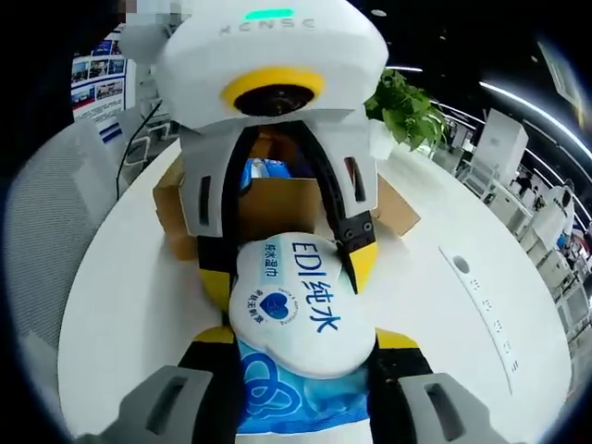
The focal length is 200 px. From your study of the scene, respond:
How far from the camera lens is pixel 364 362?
0.246 feet

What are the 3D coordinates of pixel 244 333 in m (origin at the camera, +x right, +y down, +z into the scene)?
(-0.027, 0.042, 0.077)

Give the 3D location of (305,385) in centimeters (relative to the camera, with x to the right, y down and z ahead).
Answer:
(0.0, 6.2, 6.5)

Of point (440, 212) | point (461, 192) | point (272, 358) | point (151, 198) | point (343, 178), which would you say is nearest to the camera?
point (272, 358)

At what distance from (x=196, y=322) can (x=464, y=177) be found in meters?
3.493

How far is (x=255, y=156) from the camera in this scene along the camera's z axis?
0.401 m

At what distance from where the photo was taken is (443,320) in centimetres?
17.5

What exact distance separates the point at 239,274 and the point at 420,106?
0.553 metres

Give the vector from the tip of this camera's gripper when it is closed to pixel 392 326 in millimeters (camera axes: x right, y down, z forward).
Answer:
(75, 32, 40)

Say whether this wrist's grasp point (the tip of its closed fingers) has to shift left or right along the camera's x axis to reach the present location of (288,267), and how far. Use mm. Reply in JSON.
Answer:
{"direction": "left", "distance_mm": 22}

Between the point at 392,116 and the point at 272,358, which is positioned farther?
the point at 392,116

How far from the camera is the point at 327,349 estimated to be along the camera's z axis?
73 mm

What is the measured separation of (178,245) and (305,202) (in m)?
0.137

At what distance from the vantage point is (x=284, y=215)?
178 mm

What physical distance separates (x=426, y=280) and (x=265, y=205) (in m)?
0.218

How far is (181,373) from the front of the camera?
0.047 meters

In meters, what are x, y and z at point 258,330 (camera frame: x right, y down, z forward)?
(-0.021, 0.040, 0.077)

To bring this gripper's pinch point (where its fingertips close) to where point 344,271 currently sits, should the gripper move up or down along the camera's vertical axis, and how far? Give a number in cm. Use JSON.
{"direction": "up", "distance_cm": 3.5}

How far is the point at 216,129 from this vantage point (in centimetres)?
7.2

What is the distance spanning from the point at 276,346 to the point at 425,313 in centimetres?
19.0

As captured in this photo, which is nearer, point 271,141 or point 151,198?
point 151,198

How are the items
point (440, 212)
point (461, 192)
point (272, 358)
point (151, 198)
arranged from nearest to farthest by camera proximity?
point (272, 358), point (151, 198), point (440, 212), point (461, 192)

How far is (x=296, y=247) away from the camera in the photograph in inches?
5.02

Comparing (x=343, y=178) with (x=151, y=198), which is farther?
(x=151, y=198)

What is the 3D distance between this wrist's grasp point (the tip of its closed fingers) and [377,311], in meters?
0.083

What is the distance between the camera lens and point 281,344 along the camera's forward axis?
7.3 cm

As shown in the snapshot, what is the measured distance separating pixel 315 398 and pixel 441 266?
272mm
